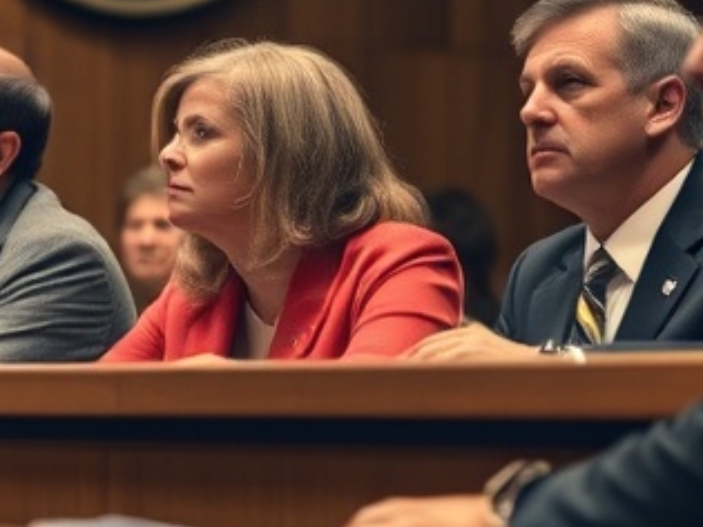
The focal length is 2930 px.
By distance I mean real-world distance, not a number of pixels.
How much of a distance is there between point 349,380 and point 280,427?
0.14 meters

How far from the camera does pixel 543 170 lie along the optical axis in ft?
14.5

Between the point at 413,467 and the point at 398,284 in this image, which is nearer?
the point at 413,467

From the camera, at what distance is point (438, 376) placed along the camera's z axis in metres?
2.60

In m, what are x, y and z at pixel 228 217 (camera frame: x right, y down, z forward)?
(-0.19, -0.07, 4.51)

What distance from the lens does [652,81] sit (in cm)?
444

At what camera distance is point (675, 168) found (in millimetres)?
4431

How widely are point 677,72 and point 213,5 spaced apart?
14.2ft

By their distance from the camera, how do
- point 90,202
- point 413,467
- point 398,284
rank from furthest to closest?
point 90,202 → point 398,284 → point 413,467

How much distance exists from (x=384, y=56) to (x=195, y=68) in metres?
4.27

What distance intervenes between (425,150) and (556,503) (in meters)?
6.86

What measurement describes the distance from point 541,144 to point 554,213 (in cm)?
482

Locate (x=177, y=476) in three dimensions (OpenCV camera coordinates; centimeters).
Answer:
(-17, 21, 295)

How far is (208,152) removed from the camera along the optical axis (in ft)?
14.9

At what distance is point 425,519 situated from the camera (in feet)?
7.51

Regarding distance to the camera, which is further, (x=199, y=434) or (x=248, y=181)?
(x=248, y=181)

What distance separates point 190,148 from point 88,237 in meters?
0.35

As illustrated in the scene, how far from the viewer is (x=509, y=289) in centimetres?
449

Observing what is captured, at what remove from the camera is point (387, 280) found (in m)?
4.31

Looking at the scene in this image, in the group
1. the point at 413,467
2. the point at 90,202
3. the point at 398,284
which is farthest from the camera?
the point at 90,202

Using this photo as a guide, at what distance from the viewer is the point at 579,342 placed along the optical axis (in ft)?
13.8

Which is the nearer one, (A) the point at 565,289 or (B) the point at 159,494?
(B) the point at 159,494

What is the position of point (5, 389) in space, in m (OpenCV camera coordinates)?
(-0.38, 0.14, 3.20)
